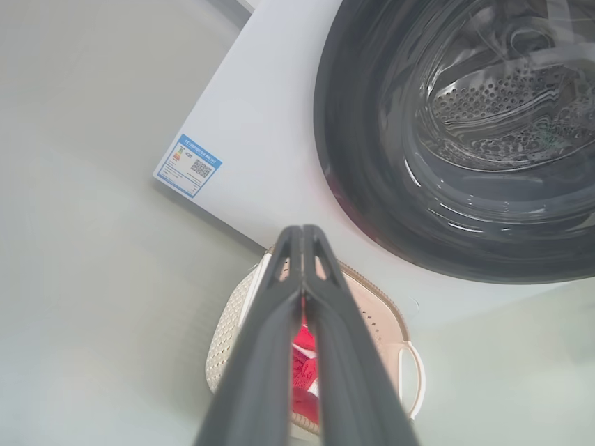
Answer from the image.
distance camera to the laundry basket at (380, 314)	56.6 cm
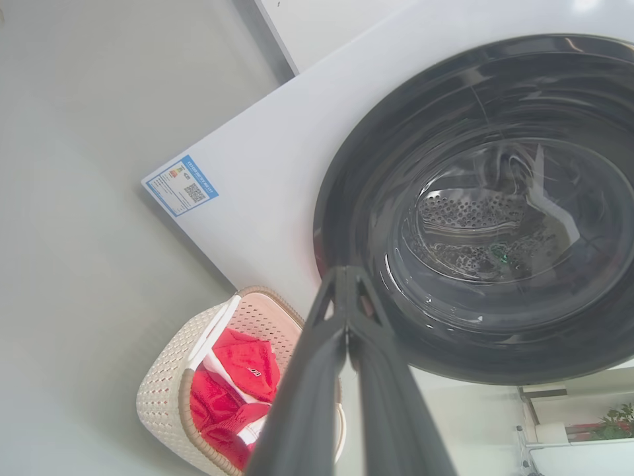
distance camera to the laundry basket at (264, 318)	51.6 cm
